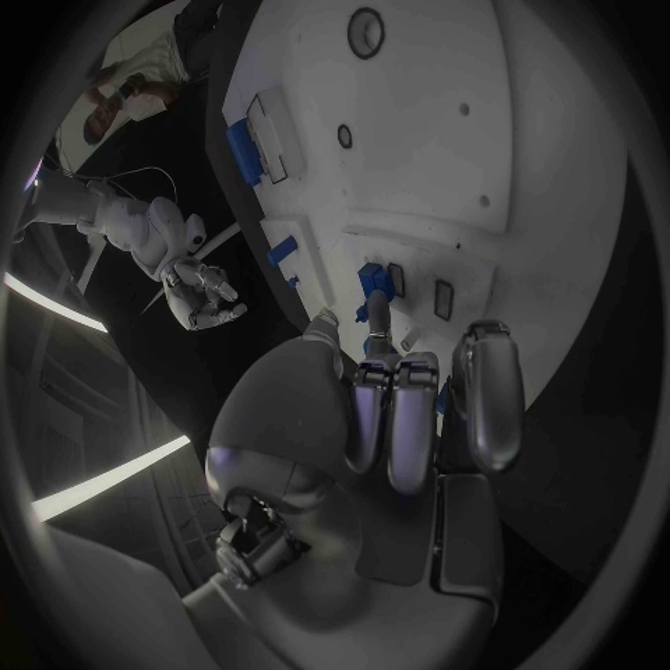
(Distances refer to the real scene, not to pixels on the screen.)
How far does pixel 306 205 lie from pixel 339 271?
6.8 centimetres

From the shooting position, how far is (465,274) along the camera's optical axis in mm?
83

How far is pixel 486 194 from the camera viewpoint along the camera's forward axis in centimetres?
5.4

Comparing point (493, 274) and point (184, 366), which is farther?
point (184, 366)

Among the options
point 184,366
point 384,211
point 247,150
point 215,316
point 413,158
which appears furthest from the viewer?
point 184,366

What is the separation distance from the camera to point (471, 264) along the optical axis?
0.259 ft

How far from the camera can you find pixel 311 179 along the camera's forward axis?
14.8 cm

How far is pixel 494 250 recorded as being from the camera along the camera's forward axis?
0.070 m

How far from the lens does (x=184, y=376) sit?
1.094 m

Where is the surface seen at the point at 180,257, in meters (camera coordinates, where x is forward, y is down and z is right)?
(0.246, -0.108, -0.266)

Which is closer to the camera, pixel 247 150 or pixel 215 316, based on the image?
pixel 247 150

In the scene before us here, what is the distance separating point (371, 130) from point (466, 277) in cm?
7.9

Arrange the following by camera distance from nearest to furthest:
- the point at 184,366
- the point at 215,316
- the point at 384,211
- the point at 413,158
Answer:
the point at 413,158
the point at 384,211
the point at 215,316
the point at 184,366

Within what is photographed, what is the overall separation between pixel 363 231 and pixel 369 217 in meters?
0.010

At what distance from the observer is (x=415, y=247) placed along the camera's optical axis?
10.1 cm

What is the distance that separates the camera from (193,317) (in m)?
0.264

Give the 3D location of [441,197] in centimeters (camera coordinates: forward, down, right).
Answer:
(7.1, -5.2, 4.9)

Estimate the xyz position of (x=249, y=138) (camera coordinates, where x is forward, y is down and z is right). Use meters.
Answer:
(0.152, -0.175, -0.098)

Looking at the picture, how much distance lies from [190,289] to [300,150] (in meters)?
0.264

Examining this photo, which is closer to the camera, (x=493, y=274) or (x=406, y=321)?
(x=493, y=274)

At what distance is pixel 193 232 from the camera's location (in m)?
0.254

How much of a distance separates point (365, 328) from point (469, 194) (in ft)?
0.603

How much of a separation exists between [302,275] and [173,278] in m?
0.223
